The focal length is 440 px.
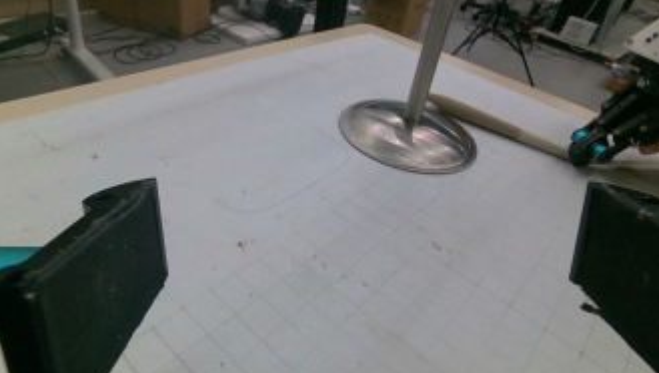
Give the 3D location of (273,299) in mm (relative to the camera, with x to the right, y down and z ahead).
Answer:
(-35, 70, 271)

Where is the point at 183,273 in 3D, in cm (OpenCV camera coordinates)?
(-9.3, 5.5, 27.5)

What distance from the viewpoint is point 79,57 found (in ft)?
5.849

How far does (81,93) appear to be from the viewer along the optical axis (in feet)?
1.427

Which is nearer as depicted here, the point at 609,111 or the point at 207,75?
the point at 609,111

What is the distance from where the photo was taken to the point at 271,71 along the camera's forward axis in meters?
0.555

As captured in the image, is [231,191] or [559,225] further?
[559,225]

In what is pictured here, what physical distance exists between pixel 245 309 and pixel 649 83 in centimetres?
43.5

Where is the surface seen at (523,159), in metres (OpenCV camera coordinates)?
(0.212, -0.030, 0.476)

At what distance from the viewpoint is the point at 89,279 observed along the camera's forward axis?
0.206 ft

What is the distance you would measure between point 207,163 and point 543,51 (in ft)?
11.595

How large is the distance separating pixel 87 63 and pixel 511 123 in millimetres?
1776

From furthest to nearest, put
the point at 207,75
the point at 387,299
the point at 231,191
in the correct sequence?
the point at 207,75 → the point at 231,191 → the point at 387,299

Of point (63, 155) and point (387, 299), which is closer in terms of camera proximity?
point (387, 299)

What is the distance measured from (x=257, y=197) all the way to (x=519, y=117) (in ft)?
1.288

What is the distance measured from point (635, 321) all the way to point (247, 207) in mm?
285

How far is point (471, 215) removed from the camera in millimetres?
378

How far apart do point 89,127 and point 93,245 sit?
378 millimetres

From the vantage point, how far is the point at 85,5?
227.3 cm

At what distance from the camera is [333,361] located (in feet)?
0.802

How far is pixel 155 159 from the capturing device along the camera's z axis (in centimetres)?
36.5

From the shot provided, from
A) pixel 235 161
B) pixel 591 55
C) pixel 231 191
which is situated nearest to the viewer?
pixel 231 191

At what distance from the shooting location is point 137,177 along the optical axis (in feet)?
1.129
